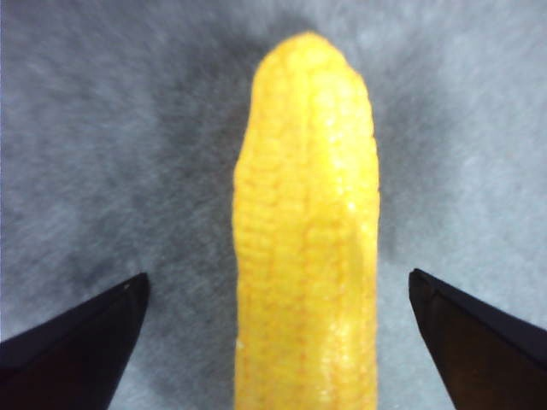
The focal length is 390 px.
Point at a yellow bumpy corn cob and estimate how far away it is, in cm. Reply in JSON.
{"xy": [306, 198], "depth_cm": 10.2}
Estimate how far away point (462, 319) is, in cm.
10.2
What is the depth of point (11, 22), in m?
0.13
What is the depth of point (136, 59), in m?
0.14
